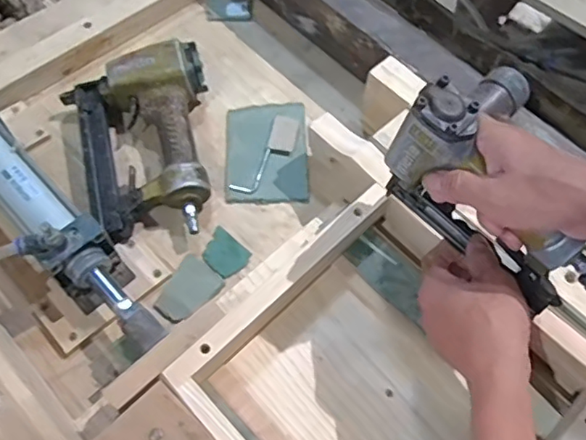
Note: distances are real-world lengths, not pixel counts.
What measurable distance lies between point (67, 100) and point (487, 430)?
56.2 cm

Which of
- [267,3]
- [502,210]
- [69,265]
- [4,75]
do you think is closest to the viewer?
[502,210]

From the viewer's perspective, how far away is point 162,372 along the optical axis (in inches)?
19.00

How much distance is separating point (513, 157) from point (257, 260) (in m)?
0.293

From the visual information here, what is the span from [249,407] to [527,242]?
0.277m

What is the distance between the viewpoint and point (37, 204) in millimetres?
552

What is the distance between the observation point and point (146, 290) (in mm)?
580

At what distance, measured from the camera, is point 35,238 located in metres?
0.510

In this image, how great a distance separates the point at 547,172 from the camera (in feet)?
1.293

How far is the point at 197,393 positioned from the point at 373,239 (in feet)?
0.763

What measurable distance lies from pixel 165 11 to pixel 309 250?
1.292ft

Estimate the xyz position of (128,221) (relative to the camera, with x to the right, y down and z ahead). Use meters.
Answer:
(-0.170, 0.002, 0.603)

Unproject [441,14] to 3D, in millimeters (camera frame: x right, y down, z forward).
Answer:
(196, -271, 753)

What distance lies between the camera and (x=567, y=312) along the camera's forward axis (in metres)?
0.513

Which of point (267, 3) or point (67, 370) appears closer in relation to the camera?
point (67, 370)

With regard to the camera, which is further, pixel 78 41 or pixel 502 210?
pixel 78 41

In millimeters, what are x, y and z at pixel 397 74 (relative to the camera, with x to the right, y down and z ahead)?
(115, -160, 629)

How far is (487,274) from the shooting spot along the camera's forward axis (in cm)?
44.6

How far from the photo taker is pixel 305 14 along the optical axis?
0.716m

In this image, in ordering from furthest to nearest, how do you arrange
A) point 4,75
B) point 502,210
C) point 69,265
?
point 4,75
point 69,265
point 502,210

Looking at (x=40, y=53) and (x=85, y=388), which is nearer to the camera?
(x=85, y=388)

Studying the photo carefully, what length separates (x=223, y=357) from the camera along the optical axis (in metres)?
0.501

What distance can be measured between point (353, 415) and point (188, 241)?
245mm
